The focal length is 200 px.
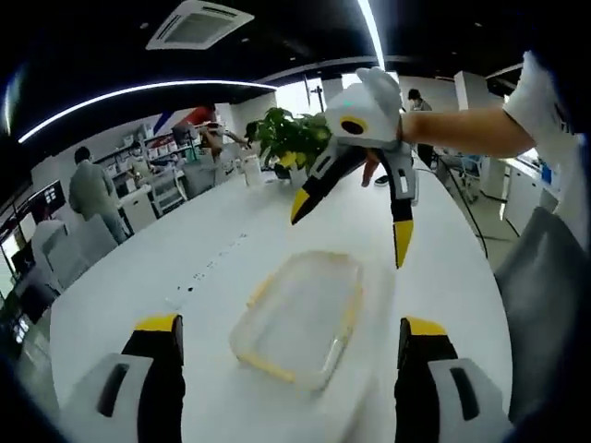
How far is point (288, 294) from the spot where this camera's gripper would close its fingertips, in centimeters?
19.3

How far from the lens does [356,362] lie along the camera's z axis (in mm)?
187

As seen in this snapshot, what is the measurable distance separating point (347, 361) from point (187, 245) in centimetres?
49.6

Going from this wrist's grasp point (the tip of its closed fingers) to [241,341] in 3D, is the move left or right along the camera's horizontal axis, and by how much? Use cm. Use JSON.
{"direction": "left", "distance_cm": 7.0}

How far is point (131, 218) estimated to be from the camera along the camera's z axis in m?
1.986

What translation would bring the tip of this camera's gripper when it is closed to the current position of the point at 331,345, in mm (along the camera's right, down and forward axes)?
(52, 99, 91)

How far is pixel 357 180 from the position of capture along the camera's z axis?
77.8 centimetres

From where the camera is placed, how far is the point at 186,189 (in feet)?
9.156

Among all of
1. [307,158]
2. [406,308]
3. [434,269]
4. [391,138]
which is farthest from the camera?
[307,158]

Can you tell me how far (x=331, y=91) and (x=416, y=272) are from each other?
235.14 inches

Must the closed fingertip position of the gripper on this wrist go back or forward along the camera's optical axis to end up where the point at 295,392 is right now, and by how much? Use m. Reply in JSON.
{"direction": "forward", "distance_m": 0.040}

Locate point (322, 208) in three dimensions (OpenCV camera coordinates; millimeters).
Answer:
(91, -62, 585)

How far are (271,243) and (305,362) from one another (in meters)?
0.294

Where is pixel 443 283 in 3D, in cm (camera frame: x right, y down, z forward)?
(25.8, 9.4, 25.1)

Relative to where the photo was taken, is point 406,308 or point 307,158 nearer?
point 406,308

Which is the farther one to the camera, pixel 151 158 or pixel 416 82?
pixel 151 158

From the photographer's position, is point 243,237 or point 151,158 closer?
point 243,237

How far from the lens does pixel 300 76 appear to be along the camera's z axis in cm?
443.1

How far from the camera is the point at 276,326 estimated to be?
256 mm

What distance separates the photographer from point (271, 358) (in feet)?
0.687

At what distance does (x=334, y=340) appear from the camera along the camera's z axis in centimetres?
22.2

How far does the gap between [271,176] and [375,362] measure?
1.012 metres

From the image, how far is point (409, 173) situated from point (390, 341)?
207mm

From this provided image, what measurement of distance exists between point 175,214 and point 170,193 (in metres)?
2.121

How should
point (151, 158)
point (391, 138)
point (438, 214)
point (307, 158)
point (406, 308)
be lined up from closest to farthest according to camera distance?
point (391, 138), point (406, 308), point (438, 214), point (307, 158), point (151, 158)

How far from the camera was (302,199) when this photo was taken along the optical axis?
253 millimetres

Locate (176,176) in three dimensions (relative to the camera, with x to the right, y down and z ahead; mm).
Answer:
(-1765, -792, 2531)
